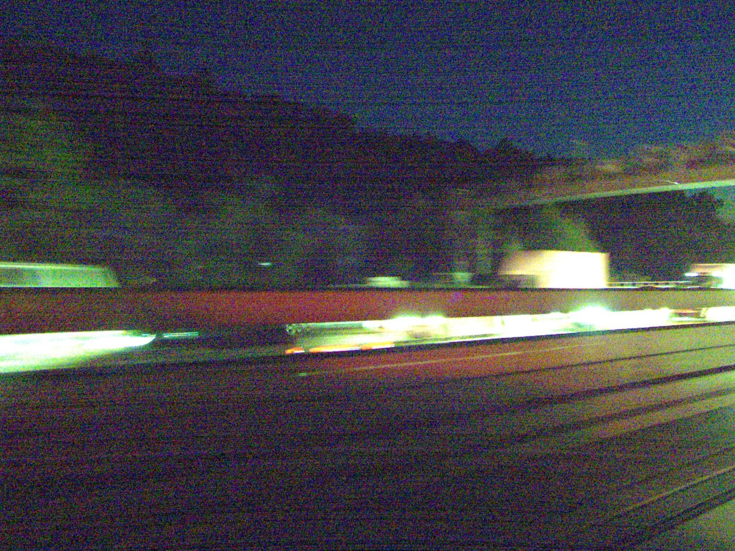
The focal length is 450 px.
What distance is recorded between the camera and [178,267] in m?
25.6

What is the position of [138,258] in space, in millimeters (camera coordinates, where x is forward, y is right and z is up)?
(26758, -13274, 953)

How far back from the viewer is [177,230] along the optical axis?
24.6 meters

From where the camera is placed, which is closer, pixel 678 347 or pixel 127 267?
pixel 678 347

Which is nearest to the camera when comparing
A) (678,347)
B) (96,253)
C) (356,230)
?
(678,347)

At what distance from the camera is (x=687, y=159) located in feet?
64.8

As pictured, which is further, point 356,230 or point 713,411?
point 356,230

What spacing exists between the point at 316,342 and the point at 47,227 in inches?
1073

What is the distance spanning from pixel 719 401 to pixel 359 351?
145 inches

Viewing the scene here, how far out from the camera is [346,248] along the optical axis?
37.1 m

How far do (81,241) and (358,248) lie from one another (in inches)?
673

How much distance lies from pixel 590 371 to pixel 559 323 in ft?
1.26

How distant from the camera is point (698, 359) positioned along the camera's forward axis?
12.4 ft

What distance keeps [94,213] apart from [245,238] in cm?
772

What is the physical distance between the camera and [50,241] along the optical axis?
22521 mm

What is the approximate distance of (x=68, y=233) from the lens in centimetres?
2285

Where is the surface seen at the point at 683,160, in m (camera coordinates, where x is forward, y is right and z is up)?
(19.94, 14.21, 4.99)

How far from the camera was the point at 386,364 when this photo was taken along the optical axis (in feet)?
7.44

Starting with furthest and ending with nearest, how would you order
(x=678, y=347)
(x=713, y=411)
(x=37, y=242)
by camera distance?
(x=37, y=242) → (x=713, y=411) → (x=678, y=347)

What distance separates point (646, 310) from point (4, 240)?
25.9 meters

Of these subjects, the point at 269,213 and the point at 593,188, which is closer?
the point at 593,188

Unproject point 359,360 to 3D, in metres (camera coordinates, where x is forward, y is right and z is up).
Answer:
(2.21, -0.04, -0.40)

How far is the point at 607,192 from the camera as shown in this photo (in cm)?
2359
